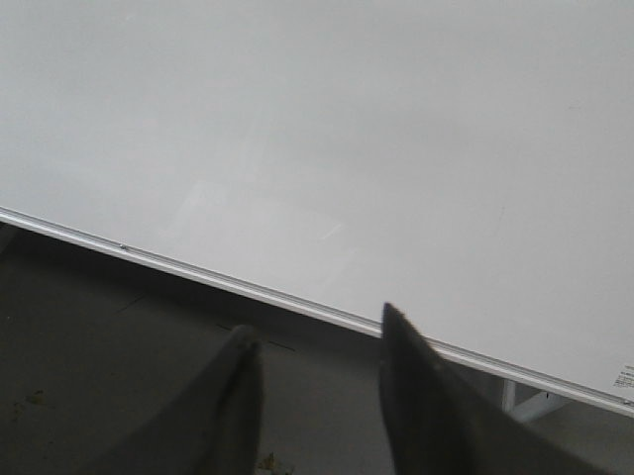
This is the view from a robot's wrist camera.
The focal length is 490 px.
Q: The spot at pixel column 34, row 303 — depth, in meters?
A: 1.23 meters
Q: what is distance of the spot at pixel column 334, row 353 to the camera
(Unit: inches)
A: 47 inches
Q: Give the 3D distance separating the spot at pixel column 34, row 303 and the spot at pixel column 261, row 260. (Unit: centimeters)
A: 100 centimeters
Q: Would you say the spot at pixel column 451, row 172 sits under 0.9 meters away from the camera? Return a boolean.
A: True
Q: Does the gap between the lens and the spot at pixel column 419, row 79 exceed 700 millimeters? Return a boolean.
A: False
